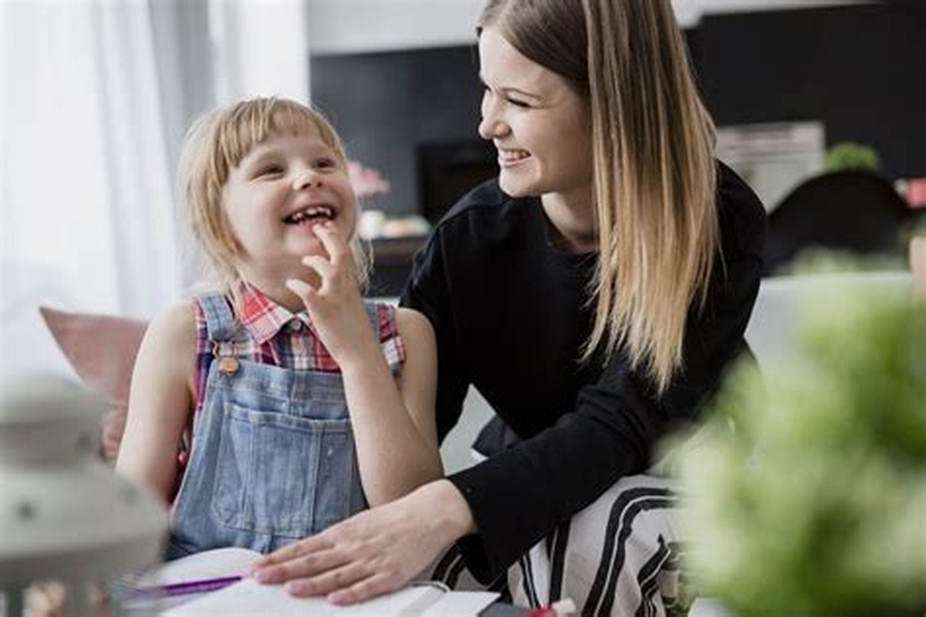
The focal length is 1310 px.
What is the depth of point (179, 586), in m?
1.033
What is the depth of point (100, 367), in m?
2.168
